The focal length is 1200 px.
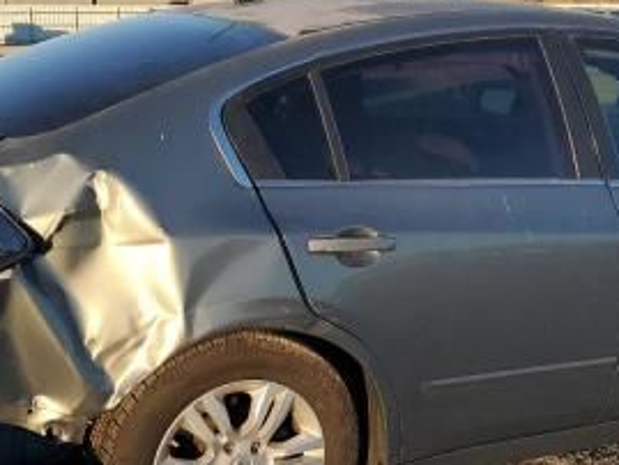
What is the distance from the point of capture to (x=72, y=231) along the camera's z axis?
10.1 feet

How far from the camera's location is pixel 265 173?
3.30 m

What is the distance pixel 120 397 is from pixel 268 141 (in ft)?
2.69

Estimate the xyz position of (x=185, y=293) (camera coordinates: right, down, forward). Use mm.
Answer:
(-317, 157, 3088)

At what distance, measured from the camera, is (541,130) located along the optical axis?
3.74m

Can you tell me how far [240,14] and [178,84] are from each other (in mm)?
786

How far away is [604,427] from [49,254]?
6.31 feet

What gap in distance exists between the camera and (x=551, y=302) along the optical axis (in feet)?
11.9

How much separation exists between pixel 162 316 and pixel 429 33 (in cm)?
128

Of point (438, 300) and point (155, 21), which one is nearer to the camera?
point (438, 300)

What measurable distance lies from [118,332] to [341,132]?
89cm

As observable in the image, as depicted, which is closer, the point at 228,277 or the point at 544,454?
the point at 228,277

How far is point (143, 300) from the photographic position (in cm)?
306

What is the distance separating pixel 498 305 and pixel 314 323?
2.02 feet

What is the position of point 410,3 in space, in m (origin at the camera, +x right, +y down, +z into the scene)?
(0.35, -0.78, 4.15)

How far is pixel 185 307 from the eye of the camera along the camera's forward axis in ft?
10.1

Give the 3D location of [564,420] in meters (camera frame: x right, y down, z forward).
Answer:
(0.82, 0.60, 3.80)

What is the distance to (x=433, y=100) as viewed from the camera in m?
3.64

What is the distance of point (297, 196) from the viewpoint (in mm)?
3312

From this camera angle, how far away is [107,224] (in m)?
3.08

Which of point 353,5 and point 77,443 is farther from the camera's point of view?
point 353,5
